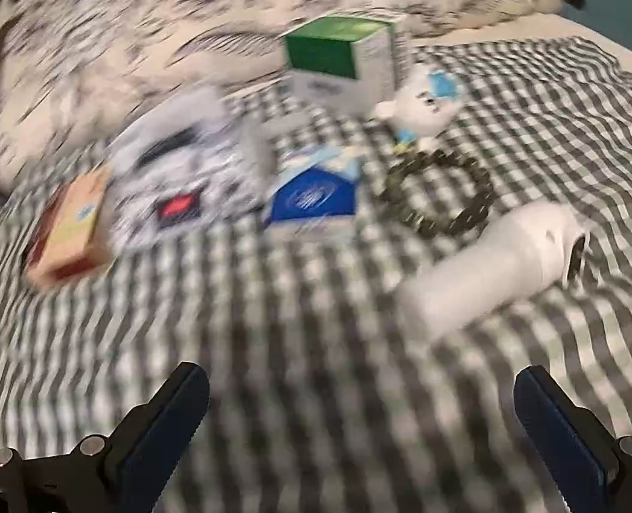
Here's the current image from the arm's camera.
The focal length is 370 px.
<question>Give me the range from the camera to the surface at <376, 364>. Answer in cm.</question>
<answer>~15.8cm.</answer>
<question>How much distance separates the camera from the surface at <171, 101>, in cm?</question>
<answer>~21.4cm.</answer>
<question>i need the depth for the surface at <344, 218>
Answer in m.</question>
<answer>~0.201m.</answer>
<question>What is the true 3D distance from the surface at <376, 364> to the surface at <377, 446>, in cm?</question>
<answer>~3.7cm.</answer>
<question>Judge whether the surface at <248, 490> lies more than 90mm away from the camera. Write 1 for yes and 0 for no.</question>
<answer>1</answer>
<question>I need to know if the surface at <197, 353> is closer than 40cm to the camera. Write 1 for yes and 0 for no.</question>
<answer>1</answer>
